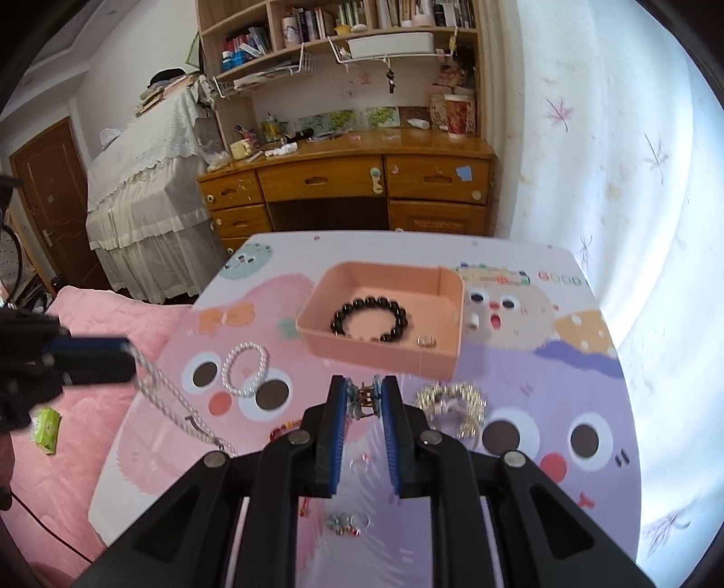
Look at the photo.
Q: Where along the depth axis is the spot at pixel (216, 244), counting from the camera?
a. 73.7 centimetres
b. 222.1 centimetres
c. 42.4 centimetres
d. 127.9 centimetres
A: d
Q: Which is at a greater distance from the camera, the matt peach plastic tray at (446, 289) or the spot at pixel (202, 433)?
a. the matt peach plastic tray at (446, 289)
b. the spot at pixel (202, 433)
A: a
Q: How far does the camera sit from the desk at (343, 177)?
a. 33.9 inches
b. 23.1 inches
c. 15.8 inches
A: a
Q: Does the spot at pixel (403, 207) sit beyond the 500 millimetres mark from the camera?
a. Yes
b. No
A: a
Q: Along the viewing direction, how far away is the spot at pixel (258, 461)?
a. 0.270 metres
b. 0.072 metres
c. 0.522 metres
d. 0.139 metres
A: b
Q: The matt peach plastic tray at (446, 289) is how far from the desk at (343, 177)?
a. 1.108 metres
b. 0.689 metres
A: b
